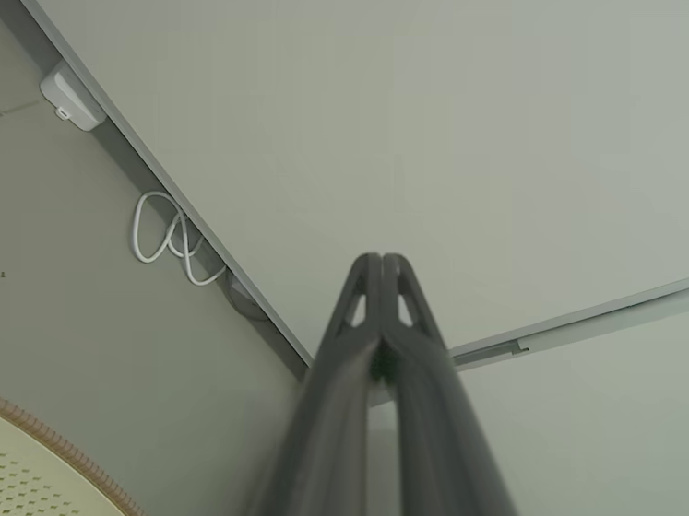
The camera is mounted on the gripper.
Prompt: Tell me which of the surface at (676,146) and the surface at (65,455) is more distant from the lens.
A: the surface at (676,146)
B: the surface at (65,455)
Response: A

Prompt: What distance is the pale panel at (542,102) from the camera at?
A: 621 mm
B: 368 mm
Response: A

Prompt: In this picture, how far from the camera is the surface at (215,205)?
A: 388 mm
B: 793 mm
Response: B

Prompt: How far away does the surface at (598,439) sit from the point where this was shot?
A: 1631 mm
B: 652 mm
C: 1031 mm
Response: C

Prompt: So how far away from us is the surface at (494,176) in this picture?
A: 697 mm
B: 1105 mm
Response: A

